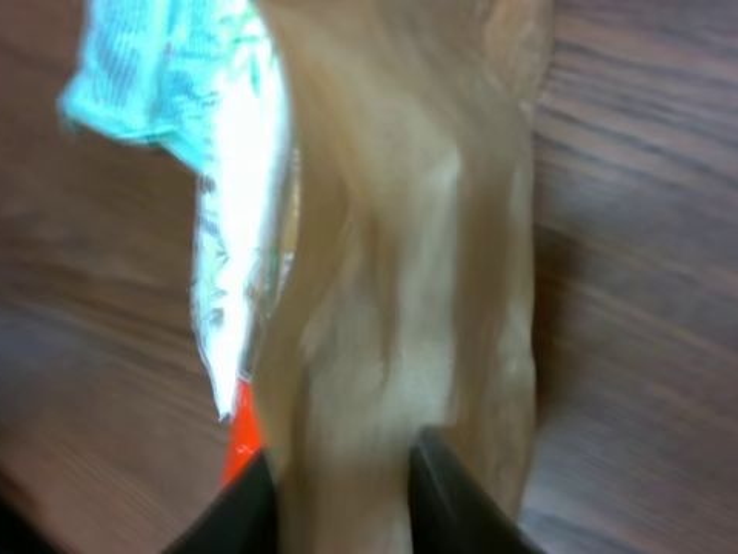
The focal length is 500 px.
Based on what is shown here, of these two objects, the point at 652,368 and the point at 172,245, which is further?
the point at 172,245

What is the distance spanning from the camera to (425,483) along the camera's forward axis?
76 mm

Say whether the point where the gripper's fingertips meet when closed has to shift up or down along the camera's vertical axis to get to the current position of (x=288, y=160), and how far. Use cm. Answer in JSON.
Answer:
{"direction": "up", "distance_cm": 7.5}

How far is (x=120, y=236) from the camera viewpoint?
27.4 centimetres

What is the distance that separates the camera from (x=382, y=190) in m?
0.161

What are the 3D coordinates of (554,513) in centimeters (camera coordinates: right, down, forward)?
(7.0, 9.0, 19.2)

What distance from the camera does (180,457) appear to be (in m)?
0.269

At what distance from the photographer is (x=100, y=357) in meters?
0.290

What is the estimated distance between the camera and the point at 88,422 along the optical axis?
299mm

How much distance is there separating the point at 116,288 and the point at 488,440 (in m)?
0.217

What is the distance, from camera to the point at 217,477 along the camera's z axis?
0.259 meters

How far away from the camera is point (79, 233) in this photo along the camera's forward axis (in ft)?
0.947

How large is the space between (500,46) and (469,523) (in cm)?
16.6

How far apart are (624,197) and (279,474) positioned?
0.500 ft

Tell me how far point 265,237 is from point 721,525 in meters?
0.183

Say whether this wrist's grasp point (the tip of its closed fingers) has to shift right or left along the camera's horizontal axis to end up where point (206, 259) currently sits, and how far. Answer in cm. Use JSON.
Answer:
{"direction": "left", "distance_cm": 6.2}

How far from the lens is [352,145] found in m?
0.161

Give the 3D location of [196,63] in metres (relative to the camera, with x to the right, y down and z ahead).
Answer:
(-0.076, -0.093, 0.215)

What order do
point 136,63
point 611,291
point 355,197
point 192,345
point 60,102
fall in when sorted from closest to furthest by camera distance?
1. point 355,197
2. point 611,291
3. point 136,63
4. point 192,345
5. point 60,102

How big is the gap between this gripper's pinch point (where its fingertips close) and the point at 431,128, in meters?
0.114

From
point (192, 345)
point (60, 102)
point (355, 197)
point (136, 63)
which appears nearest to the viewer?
point (355, 197)

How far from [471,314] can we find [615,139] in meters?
0.078

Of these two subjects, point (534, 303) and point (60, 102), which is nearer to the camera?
point (534, 303)

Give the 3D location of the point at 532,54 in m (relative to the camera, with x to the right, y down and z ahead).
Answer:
(0.059, -0.080, 0.180)

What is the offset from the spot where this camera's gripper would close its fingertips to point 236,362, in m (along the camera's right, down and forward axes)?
(-0.047, -0.003, 0.091)

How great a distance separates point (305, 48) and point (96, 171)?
172 millimetres

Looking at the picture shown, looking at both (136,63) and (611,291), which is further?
(136,63)
